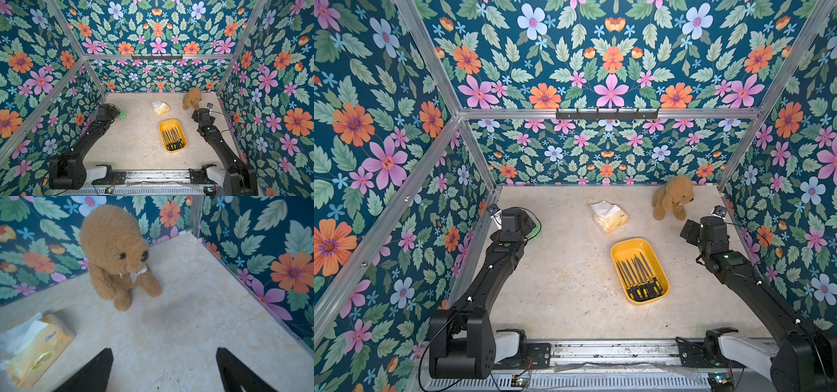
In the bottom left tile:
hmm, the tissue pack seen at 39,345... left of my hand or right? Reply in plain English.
Aligning the TCP with the tissue pack seen at 39,345 requires a shift to the left.
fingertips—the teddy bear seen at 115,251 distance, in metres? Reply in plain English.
From the fingertips, the distance to the teddy bear seen at 115,251 comes to 0.166 m.
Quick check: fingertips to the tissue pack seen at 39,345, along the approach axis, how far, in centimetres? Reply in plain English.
Looking down the gripper's axis, the fingertips are behind the tissue pack seen at 39,345 by 11.5 cm.
